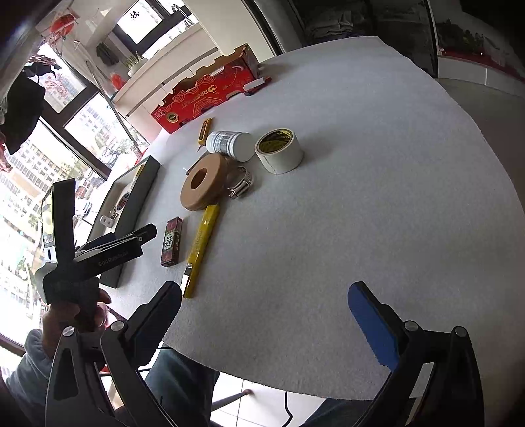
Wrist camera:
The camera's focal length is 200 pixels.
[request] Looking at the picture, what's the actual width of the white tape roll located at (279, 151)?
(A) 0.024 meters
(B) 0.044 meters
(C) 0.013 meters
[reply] B
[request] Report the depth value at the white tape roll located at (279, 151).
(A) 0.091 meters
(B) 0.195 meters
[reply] B
